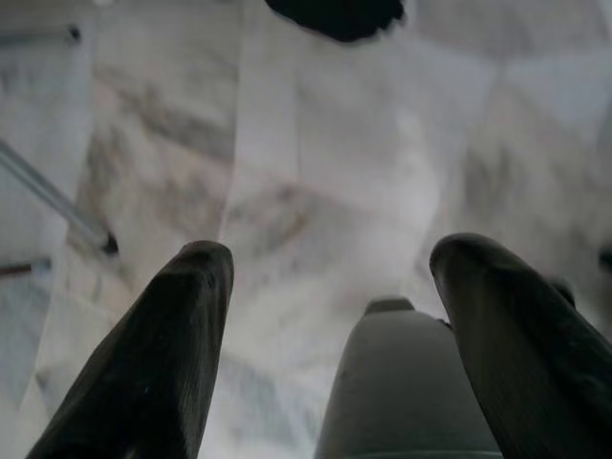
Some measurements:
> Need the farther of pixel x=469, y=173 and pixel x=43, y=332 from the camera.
pixel x=43, y=332
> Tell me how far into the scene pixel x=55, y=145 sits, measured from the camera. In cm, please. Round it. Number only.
82
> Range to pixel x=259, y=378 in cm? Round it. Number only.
67
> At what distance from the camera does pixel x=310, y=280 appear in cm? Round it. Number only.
66
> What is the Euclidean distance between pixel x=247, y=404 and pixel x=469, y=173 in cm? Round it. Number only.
54
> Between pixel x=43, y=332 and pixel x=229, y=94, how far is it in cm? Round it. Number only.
60
